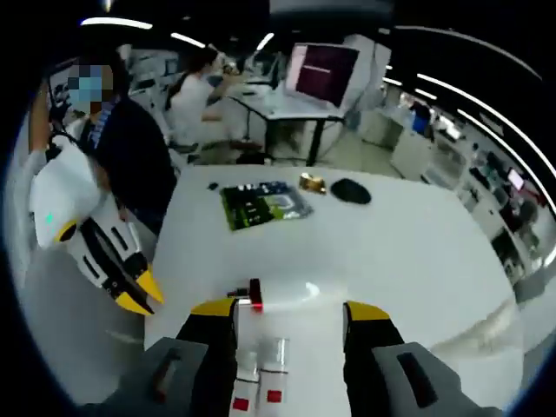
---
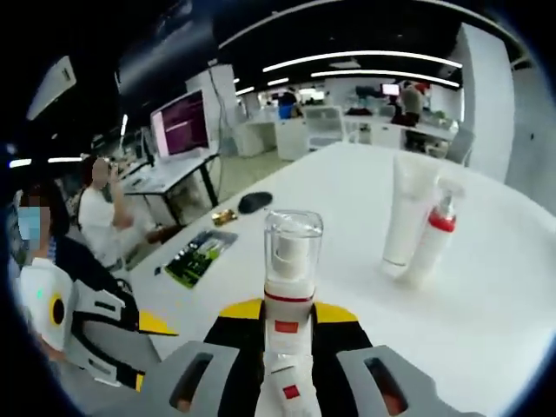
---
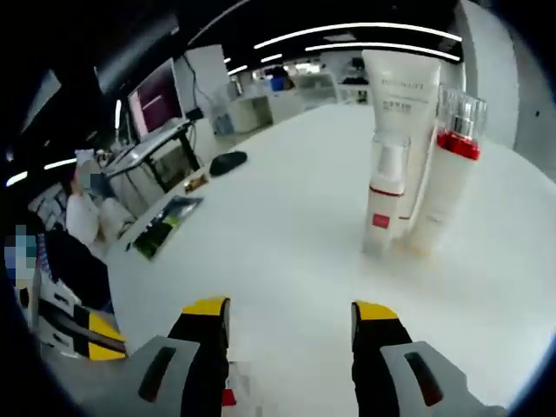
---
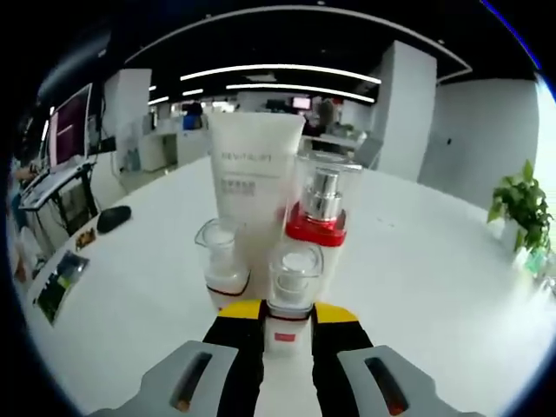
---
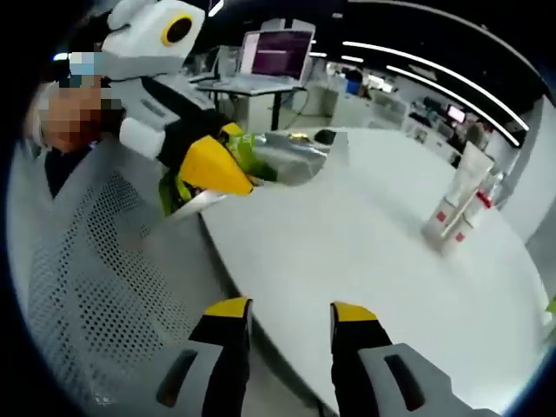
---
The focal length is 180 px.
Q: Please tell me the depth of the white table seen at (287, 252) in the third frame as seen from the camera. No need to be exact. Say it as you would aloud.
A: Two hundred four millimetres.
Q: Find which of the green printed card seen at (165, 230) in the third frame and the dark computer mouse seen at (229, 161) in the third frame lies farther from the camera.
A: The dark computer mouse.
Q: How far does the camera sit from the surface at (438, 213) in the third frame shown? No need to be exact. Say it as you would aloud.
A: One hundred twenty millimetres.
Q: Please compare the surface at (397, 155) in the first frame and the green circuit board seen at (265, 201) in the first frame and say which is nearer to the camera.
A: The green circuit board seen at (265, 201) in the first frame.
